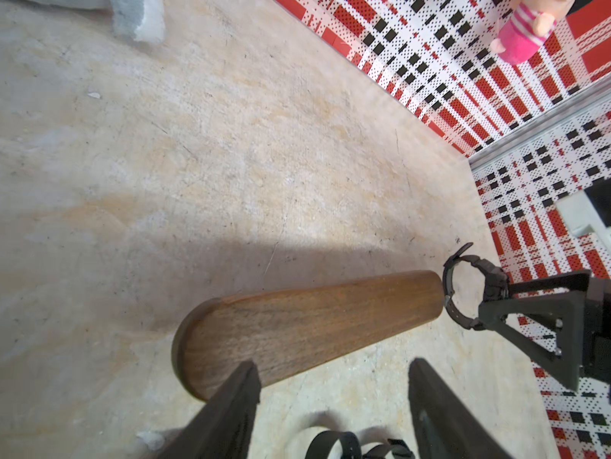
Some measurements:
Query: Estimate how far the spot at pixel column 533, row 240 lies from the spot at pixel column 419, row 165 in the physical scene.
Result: Around 40.3 centimeters
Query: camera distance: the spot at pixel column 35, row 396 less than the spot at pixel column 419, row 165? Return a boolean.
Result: True
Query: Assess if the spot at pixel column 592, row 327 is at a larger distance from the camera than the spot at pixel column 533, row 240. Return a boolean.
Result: False
